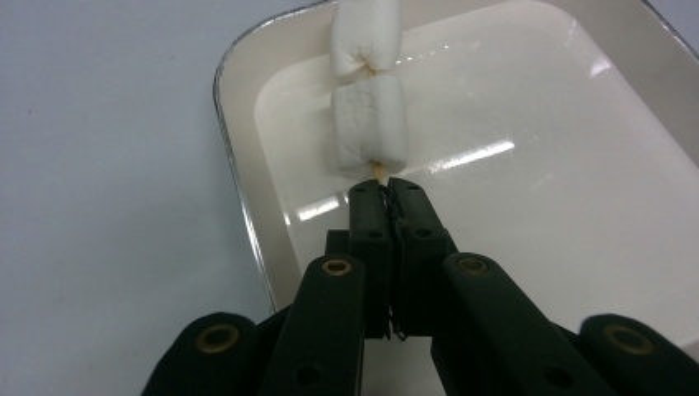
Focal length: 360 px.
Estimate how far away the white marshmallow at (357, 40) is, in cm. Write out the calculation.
Physical size ~ 2.3 cm
Endpoints: (332, 40), (399, 40)
Apparent size = 399 - 332 = 67 px
Depth = focal length * physical size / apparent size = 360 * 2.3 / 67 = 12.4 cm
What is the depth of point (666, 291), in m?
0.105
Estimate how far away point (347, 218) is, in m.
0.116
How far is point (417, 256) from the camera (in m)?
0.074
